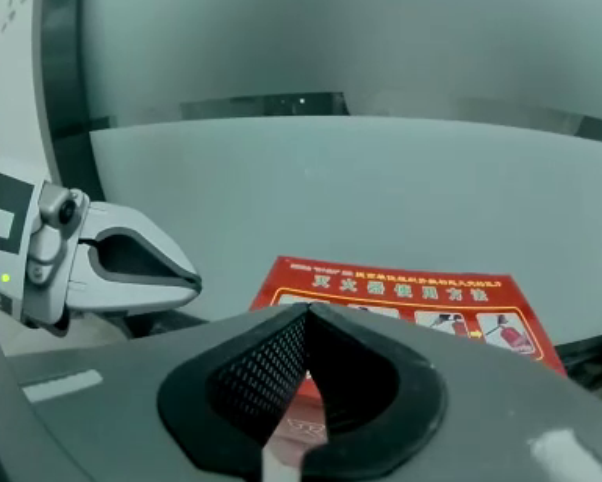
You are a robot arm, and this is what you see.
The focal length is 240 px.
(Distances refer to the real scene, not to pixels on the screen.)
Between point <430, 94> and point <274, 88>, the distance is 263 millimetres.
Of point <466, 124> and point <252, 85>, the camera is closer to point <466, 124>.
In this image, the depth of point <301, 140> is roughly 380 millimetres.
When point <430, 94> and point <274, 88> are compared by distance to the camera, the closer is point <430, 94>.
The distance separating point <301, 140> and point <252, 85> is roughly 133 millimetres.
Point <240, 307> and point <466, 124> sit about 678 millimetres from each other.
